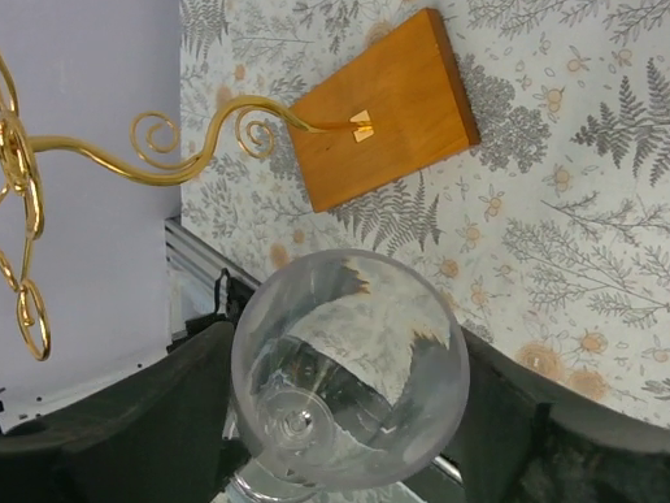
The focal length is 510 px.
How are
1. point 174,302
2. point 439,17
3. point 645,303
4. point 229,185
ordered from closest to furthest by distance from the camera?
point 645,303
point 439,17
point 229,185
point 174,302

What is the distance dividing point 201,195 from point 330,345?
0.705m

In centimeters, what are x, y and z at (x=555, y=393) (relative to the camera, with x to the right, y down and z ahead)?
(3.9, 2.5, 8.9)

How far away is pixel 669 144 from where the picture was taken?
33.4cm

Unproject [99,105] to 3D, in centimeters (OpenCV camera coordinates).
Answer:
(-34.4, -21.2, 74.7)

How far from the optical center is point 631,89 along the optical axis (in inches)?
13.52

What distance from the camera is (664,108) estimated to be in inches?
13.07

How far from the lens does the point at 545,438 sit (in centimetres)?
7.3

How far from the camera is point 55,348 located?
2.802 feet

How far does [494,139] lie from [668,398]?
9.40 inches

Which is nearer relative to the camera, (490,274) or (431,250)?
(490,274)

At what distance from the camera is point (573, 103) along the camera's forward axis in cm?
37.2

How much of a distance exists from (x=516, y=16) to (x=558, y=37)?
0.129 feet

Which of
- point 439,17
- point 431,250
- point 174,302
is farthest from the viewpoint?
point 174,302

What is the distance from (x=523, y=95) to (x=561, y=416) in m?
0.370

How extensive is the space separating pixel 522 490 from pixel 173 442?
63 mm

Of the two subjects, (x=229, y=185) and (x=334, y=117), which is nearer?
(x=334, y=117)

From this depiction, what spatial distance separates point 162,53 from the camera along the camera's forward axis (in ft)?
2.558

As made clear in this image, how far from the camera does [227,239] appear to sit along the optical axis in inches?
30.16

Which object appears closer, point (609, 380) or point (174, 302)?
point (609, 380)

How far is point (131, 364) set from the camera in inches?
38.31

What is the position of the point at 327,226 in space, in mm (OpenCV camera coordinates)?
(-8, -29, 597)

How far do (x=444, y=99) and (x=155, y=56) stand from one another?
1.742 ft
